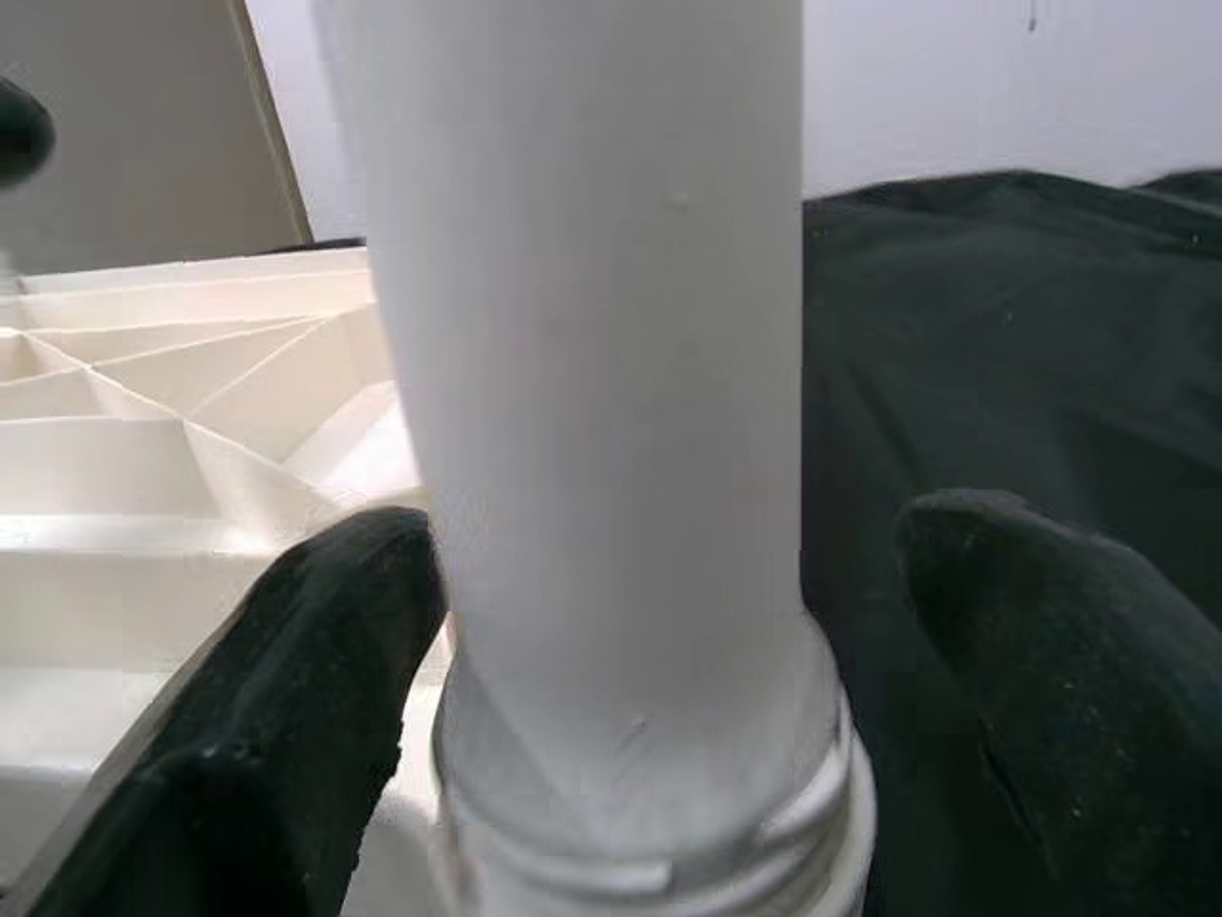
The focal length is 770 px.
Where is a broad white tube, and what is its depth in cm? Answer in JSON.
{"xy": [583, 167], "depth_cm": 5.6}
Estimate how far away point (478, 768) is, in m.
0.08
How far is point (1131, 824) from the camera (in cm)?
6.2
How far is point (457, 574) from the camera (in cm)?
7.7
